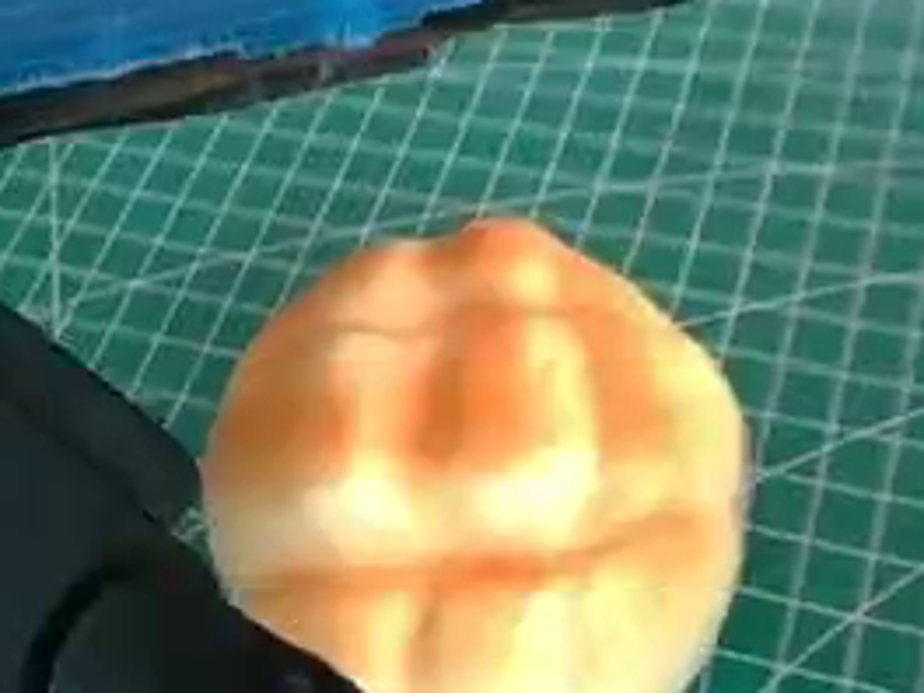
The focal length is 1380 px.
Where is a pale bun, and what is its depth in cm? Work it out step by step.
Location: (481, 463)
Opposite edges: (280, 308), (694, 671)
Apparent size = √((694 − 280)² + (671 − 308)²) = 551 px
Actual size ≈ 7.5 cm
Distance from the camera = focal length × actual size ÷ apparent size = 1380 × 7.5 ÷ 551 = 18.8 cm
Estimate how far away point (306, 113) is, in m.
0.277
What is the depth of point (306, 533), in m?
0.174
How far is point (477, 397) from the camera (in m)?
0.176
